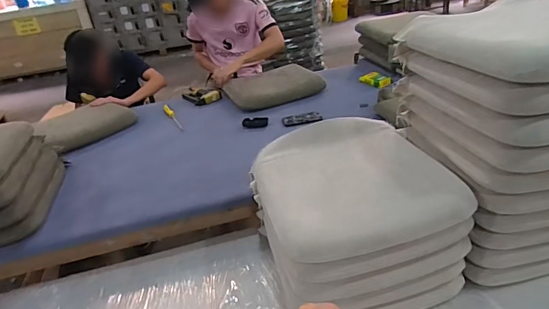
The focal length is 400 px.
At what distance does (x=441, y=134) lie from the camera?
100.2 centimetres

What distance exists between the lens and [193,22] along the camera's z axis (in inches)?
89.69

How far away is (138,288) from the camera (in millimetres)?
1154

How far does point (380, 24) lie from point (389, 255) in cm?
163.1

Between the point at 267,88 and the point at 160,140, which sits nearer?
the point at 160,140

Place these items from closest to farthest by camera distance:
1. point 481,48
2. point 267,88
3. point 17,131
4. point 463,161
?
1. point 481,48
2. point 463,161
3. point 17,131
4. point 267,88

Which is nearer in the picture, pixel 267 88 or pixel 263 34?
pixel 267 88

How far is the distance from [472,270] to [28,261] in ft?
4.322

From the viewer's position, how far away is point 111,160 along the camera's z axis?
156.5 cm

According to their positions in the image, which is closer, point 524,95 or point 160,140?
point 524,95

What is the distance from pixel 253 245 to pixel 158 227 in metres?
0.344

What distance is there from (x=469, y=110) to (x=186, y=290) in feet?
2.857

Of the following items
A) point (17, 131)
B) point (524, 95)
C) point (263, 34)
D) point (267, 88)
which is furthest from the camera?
point (263, 34)

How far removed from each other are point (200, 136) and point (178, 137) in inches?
3.71

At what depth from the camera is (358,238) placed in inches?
31.13

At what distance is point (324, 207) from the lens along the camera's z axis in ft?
2.685

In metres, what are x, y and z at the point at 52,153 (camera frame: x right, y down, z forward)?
(-0.826, -0.004, 1.477)

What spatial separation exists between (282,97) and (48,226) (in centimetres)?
104.8

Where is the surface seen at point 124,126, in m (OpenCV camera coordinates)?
(-0.678, -0.126, 1.785)

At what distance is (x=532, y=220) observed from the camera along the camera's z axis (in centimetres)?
89.8

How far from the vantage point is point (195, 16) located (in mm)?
2230

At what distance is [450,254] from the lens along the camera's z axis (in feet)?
2.985

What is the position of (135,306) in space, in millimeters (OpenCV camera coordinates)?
(-387, 422, 1103)
